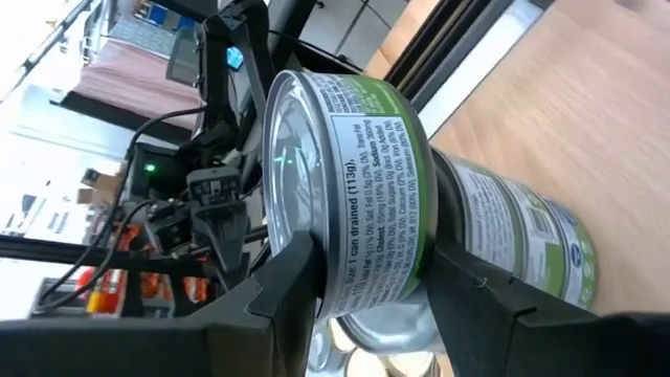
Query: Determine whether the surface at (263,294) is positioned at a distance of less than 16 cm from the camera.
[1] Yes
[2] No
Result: [1]
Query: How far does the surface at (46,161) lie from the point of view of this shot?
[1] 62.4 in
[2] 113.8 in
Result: [2]
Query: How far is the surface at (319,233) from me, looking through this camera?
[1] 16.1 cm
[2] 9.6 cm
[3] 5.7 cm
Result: [2]
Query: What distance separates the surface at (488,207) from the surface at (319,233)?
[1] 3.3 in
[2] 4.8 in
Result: [1]
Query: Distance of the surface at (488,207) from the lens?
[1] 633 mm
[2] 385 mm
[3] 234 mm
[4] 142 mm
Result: [4]
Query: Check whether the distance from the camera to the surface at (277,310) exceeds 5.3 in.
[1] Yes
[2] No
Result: [2]
